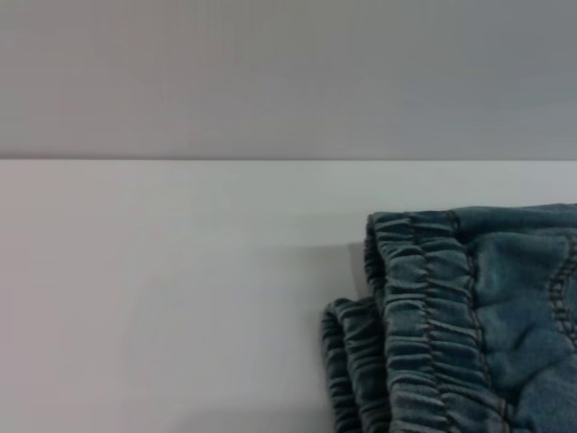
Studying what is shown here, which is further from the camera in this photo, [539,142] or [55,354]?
[539,142]

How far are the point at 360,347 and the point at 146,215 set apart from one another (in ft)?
0.48

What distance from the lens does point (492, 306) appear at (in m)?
0.24

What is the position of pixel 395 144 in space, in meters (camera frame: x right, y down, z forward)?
(0.073, -0.049, 0.358)

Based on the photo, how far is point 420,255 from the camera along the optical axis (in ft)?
0.79

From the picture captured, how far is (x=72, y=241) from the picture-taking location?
0.30 m

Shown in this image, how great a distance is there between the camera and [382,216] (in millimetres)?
257

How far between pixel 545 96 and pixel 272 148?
0.17m

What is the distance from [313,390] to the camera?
243 millimetres

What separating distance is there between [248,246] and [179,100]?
0.09 metres

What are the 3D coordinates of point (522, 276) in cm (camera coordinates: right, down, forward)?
(10.9, 2.6, 25.2)

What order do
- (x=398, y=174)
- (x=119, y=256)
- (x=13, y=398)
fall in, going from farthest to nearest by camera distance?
(x=398, y=174) > (x=119, y=256) > (x=13, y=398)

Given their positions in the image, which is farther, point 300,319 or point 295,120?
point 295,120

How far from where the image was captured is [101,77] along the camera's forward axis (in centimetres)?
30.3

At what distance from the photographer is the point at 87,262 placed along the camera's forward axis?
0.29m

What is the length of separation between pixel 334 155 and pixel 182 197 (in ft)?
0.34

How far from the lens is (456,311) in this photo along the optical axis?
230mm

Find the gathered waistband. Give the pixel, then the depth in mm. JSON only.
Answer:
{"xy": [424, 307], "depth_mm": 229}
